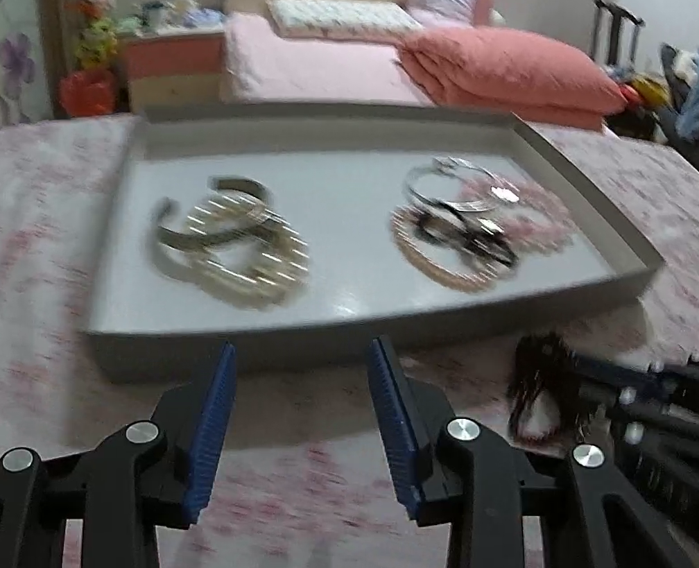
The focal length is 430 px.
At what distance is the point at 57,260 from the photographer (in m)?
0.197

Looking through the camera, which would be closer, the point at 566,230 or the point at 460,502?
the point at 460,502

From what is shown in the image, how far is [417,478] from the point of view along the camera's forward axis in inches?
2.93

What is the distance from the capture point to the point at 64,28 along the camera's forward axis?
4.739ft

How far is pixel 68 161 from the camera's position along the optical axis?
26.5 centimetres

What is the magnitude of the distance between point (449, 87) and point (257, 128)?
3.529ft

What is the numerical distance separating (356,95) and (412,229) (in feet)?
3.504

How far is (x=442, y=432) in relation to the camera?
80 millimetres

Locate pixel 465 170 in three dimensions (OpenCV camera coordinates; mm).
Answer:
(95, -89, 327)

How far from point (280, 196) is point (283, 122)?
3.01 inches

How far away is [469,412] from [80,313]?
187 mm

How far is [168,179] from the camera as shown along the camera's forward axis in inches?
10.33

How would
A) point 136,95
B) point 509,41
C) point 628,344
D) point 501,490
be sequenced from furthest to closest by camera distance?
point 136,95 → point 509,41 → point 628,344 → point 501,490

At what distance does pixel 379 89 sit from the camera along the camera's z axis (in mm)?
1250

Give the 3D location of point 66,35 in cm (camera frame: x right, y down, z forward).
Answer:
(-135.4, -118.9, 147.2)

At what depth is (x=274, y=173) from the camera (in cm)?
28.4

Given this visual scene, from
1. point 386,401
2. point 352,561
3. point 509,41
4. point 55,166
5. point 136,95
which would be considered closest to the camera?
point 386,401

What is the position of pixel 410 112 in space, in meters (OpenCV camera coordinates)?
(0.053, -0.140, 0.332)

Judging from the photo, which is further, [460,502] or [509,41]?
[509,41]

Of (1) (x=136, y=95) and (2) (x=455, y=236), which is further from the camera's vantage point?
(1) (x=136, y=95)

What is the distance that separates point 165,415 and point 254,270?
132mm

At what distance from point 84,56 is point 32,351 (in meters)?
2.040

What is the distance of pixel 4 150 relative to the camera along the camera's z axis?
26.4cm
